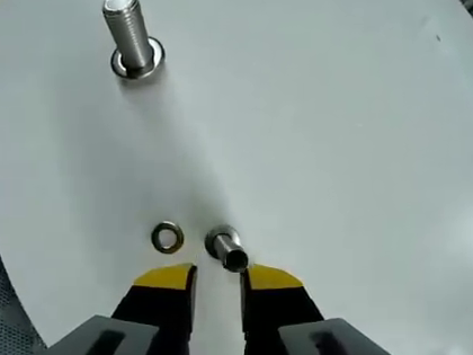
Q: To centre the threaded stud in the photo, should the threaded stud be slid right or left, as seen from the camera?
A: Right.
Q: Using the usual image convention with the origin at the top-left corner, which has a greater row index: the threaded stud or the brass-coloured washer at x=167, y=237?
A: The brass-coloured washer.
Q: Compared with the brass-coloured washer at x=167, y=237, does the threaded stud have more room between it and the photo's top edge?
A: No.
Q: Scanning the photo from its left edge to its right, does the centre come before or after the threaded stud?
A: After.
